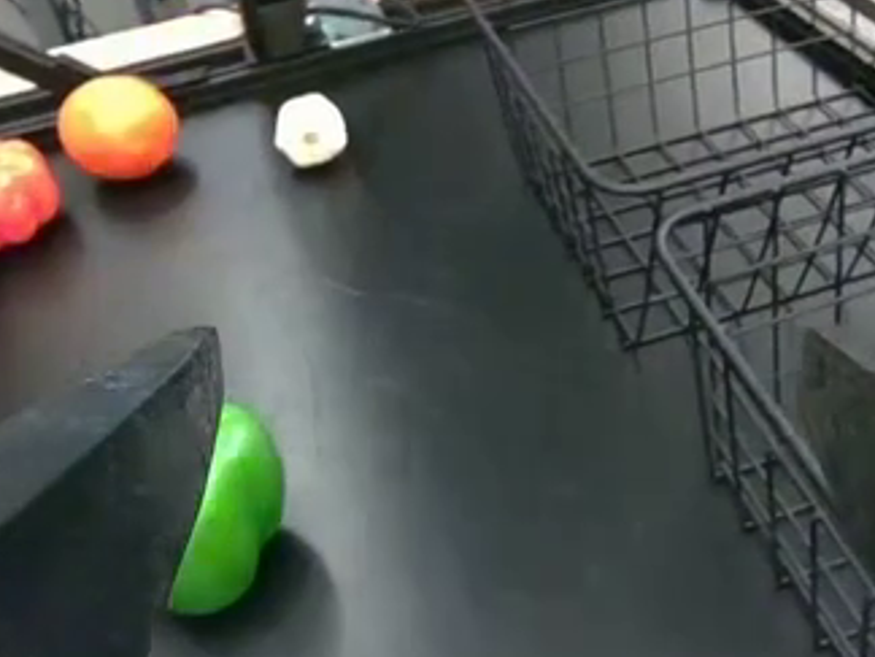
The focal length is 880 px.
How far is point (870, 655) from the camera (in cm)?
30.7
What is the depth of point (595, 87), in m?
0.632
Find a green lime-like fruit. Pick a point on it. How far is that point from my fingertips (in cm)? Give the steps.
Where the fingertips would meet: pixel (535, 379), depth: about 10.9 cm
Green lime-like fruit: pixel (241, 515), depth: about 32.4 cm
Ahead = object depth - fingertip depth = 32.4 - 10.9 = 21.5 cm
Right of the fingertips: about -8.8 cm
Down from the fingertips: about 8.7 cm
Total distance = sqrt(ahead^2 + right^2 + down^2) = sqrt(21.5^2 + (-8.8)^2 + 8.7^2) = 24.8 cm
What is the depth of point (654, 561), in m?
0.346
